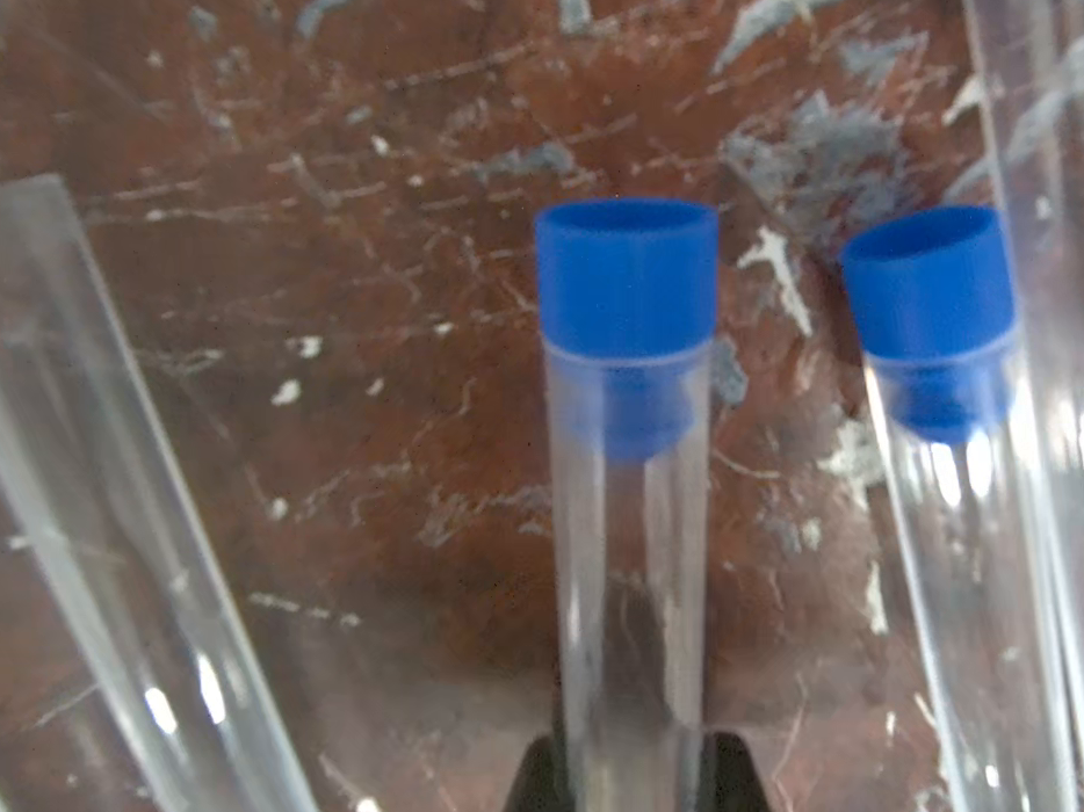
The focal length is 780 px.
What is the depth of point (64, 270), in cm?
8.2
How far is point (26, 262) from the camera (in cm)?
8.3
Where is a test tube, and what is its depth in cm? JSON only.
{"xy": [926, 269], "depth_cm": 7.2}
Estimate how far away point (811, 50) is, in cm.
7.8
